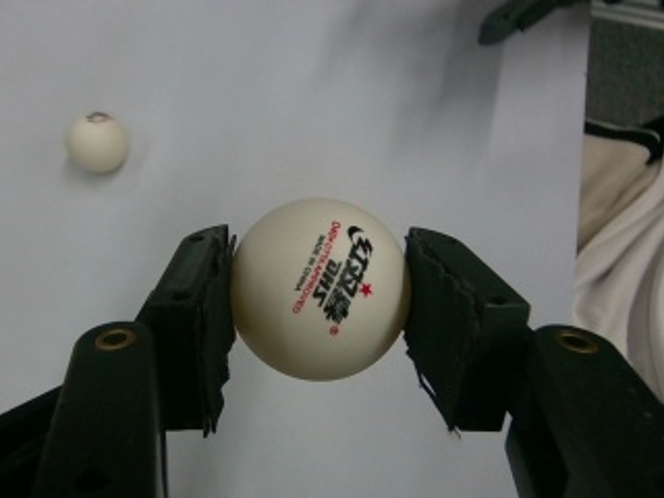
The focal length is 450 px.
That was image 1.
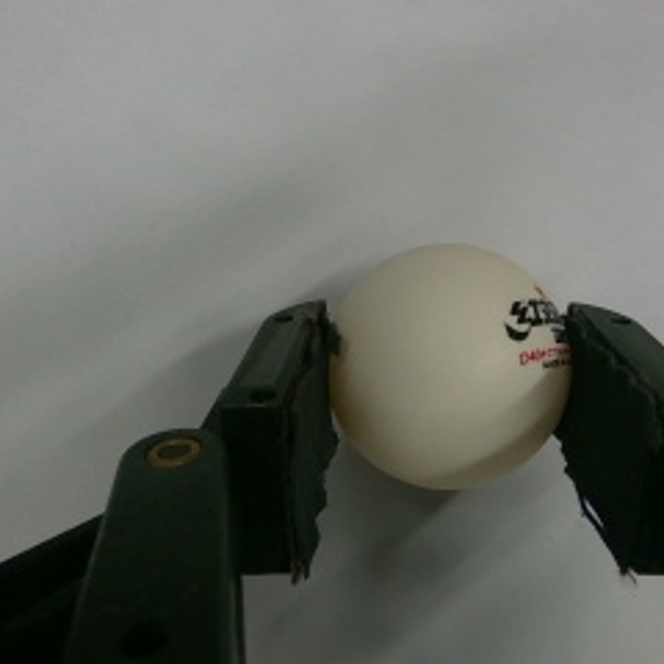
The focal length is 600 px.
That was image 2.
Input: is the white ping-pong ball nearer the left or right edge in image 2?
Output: right
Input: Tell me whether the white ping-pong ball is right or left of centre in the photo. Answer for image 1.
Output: left
